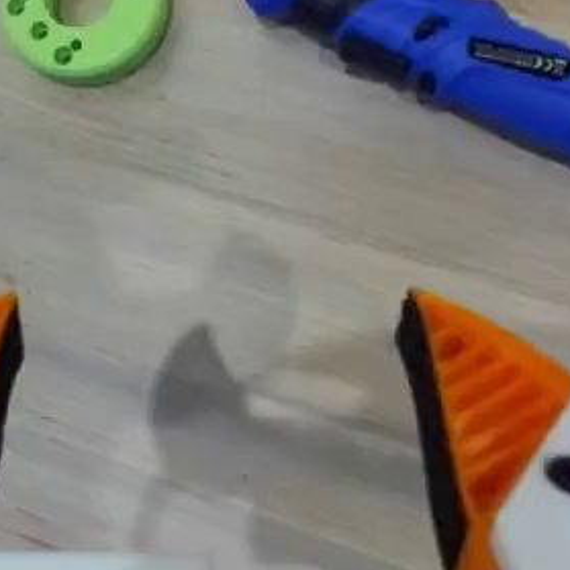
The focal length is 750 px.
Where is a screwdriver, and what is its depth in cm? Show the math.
Pixel: (436, 39)
Edges: (460, 114), (505, 13)
Size in pixels = √((505 − 460)² + (114 − 13)²) = 111 px
Physical size ≈ 4.9 cm
Depth = focal length × physical size / size in pixels = 750 × 4.9 / 111 = 33.1 cm
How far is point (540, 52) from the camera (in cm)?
33.8
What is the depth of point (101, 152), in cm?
40.4
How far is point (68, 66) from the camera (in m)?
0.388
